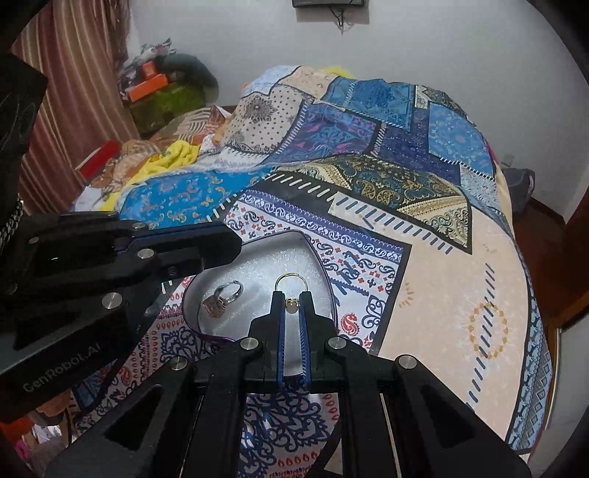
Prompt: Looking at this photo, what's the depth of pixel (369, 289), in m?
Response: 0.168 m

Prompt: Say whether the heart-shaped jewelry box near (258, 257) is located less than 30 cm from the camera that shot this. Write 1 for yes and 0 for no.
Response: 1

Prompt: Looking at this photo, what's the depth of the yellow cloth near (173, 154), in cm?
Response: 55.2 cm

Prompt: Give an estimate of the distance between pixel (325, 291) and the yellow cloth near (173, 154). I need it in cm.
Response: 60.1 cm

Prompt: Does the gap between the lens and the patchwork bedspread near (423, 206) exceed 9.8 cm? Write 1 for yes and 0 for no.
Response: 1

